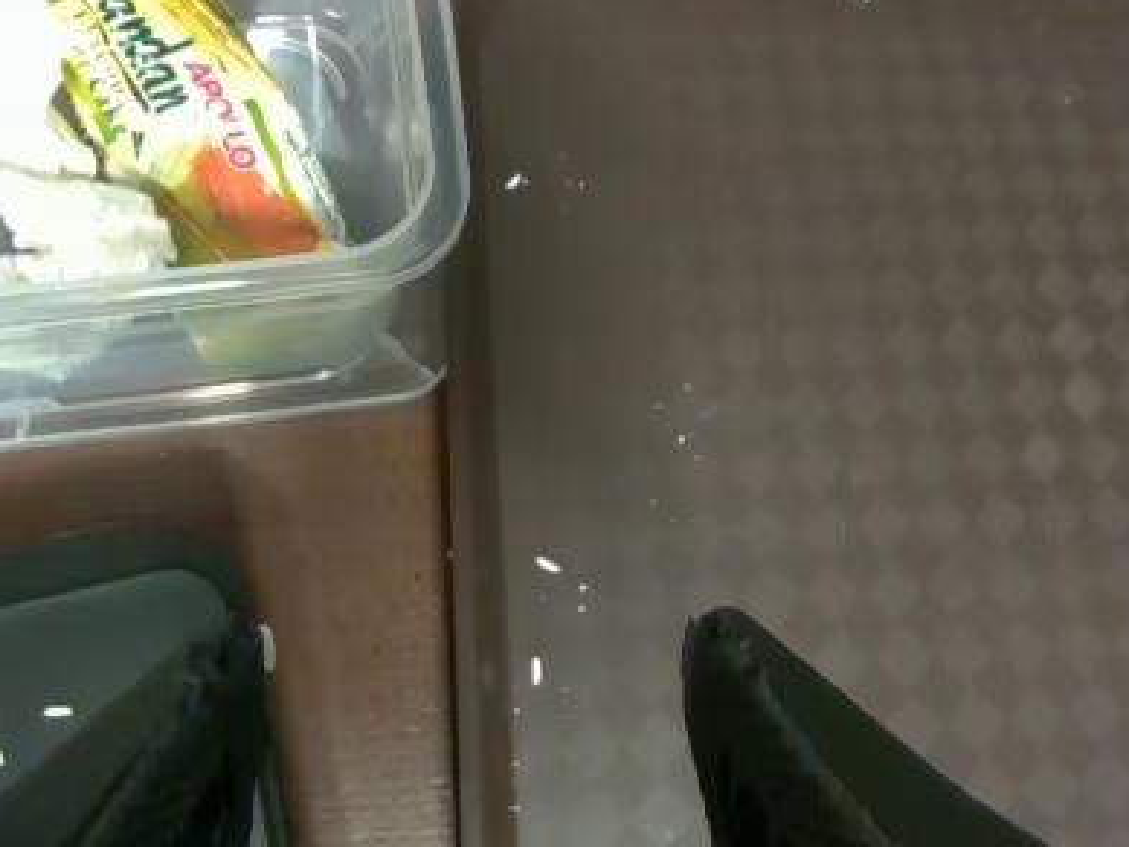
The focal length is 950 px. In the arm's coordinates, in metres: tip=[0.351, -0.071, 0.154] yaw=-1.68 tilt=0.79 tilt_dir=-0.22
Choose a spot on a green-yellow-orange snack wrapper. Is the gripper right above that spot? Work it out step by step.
Green-yellow-orange snack wrapper: at (187, 117)
Going straight down, the gripper lands at: (397, 651)
Offset right in the picture ≈ -0.064 m
Offset up in the picture ≈ 0.140 m
Picture right, in the arm's axes = (cos(yaw), sin(yaw)) = (cos(-1.68), sin(-1.68)) = (-0.109, -0.994)
Picture up, in the arm's axes = (-sin(yaw), cos(yaw)) = (0.994, -0.109)
Move = offset right × picture right + offset up × picture up = -0.064 × (-0.109, -0.994) + 0.140 × (0.994, -0.109) = (0.146, 0.048) m
Goal = tip + move = (0.351, -0.071) + (0.146, 0.048) = (0.497, -0.023) m
Length of the move = √(0.146² + 0.048²) = 0.154 m
Lined up (within 0.02 m)? 0.154 ≥ 0.02, so no
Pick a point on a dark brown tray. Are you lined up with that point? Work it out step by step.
Dark brown tray: at (921, 271)
Going straight down, the gripper lands at: (397, 651)
Offset right in the picture ≈ 0.159 m
Offset up in the picture ≈ 0.112 m
Picture right, in the arm's axes = (cos(yaw), sin(yaw)) = (cos(-1.68), sin(-1.68)) = (-0.109, -0.994)
Picture up, in the arm's axes = (-sin(yaw), cos(yaw)) = (0.994, -0.109)
Move = offset right × picture right + offset up × picture up = 0.159 × (-0.109, -0.994) + 0.112 × (0.994, -0.109) = (0.094, -0.170) m
Goal = tip + move = (0.351, -0.071) + (0.094, -0.170) = (0.445, -0.241) m
Length of the move = √(0.094² + (-0.170)²) = 0.194 m
Lined up (within 0.02 m)? 0.194 ≥ 0.02, so no
